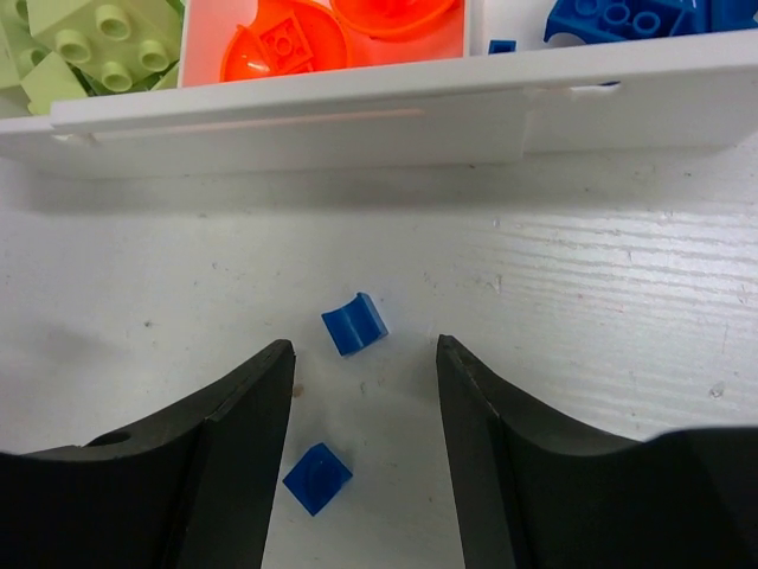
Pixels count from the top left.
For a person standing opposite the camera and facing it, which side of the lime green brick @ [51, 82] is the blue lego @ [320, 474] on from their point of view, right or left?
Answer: left
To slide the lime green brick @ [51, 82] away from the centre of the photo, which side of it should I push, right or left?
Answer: right
